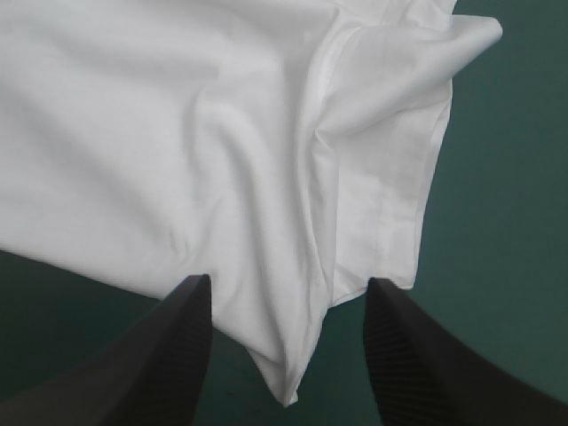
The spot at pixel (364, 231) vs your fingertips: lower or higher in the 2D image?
The spot at pixel (364, 231) is higher in the 2D image.
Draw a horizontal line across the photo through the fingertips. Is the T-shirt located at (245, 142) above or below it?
In the photo, the T-shirt located at (245, 142) is above the fingertips.
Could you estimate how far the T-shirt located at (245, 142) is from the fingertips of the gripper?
Close to 179 millimeters.
